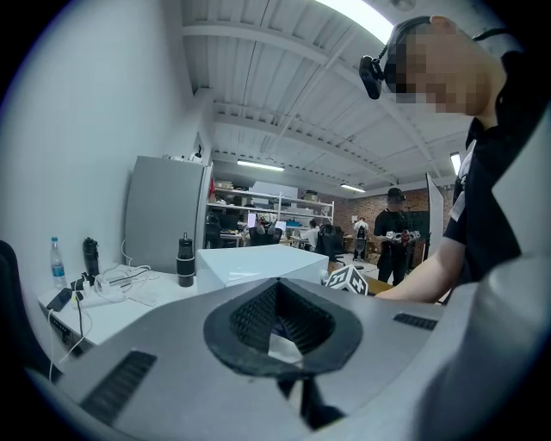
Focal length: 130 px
1. How far does the camera sit from the dark flask near column 186, row 259? Measure in m. Digits only.
0.56
2. the depth at the point at column 356, row 152? Measure in m. Digits only.
2.62
3. Which is nearer in depth, the point at column 268, row 106 or the point at column 335, row 139?
point at column 268, row 106
4. is the point at column 182, row 201 closer than 1 m to the camera
Yes.
